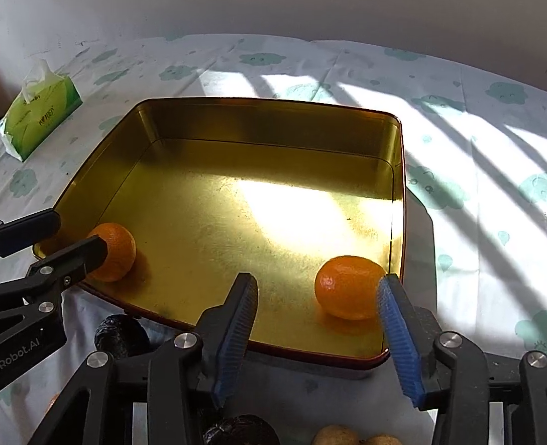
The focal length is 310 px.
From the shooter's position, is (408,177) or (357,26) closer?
(408,177)

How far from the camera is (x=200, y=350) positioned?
7.8 cm

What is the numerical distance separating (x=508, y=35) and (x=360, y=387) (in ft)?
1.867

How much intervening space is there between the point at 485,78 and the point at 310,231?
34.0 centimetres

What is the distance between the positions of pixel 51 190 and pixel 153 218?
0.160 meters

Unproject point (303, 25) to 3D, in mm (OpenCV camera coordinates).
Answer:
(48, -381, 511)

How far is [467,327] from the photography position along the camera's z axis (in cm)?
15.4

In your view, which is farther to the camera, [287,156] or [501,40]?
[501,40]

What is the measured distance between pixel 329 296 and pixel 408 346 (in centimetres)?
8.5

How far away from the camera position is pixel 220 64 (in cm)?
39.2

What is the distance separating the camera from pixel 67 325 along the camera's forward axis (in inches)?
7.33

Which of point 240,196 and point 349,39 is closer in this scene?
point 240,196

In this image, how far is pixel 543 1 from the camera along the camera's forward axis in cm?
25.5

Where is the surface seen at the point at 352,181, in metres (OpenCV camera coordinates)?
(0.062, -0.032, 0.234)

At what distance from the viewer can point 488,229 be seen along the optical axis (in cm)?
19.2

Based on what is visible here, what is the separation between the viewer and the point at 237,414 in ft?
0.483

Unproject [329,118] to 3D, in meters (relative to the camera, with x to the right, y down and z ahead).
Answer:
(0.042, -0.080, 0.226)

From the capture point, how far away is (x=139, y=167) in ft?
0.907

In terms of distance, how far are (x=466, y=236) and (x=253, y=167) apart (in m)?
0.177

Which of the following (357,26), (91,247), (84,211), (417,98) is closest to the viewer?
(91,247)

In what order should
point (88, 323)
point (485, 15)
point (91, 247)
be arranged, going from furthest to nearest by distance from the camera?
point (485, 15)
point (88, 323)
point (91, 247)

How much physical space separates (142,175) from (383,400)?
0.855 feet

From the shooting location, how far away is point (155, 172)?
268mm
